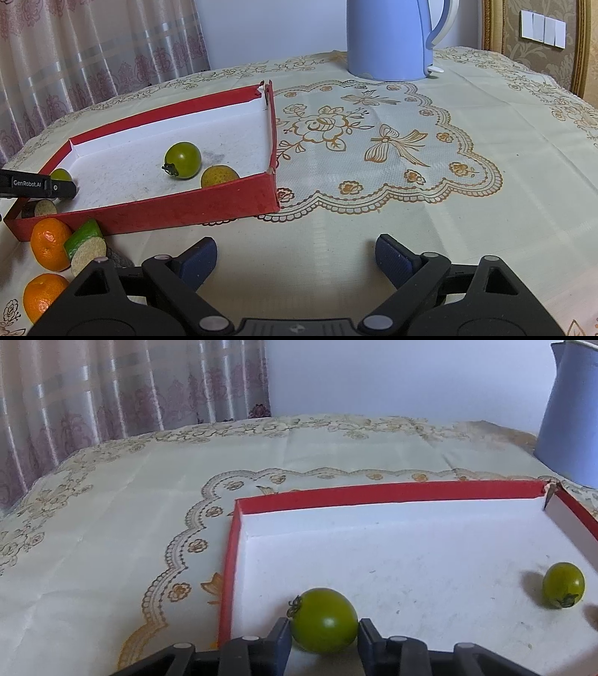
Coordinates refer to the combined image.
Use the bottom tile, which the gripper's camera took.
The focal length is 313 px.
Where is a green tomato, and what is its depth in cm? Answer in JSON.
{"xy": [324, 620], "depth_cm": 14.1}
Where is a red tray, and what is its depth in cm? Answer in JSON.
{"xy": [375, 491], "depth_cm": 24.1}
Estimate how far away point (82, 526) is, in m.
0.262
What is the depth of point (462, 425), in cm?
51.9
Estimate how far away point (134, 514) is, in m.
0.278
